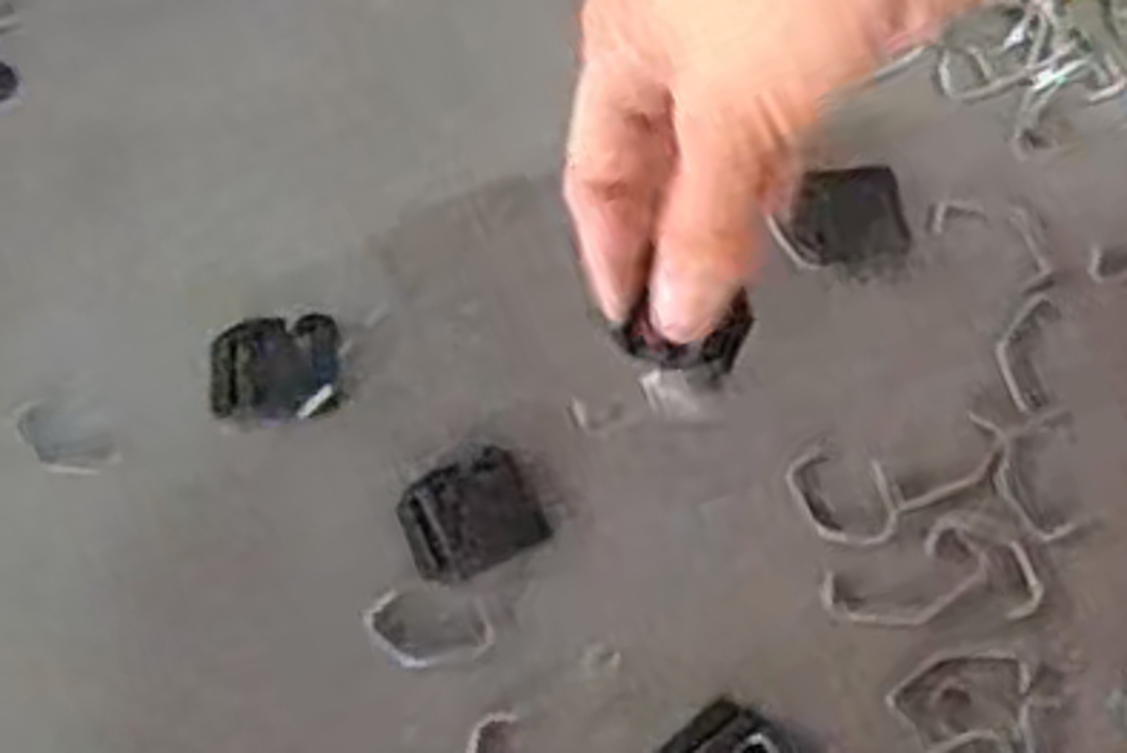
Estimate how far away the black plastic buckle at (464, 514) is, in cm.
45.6
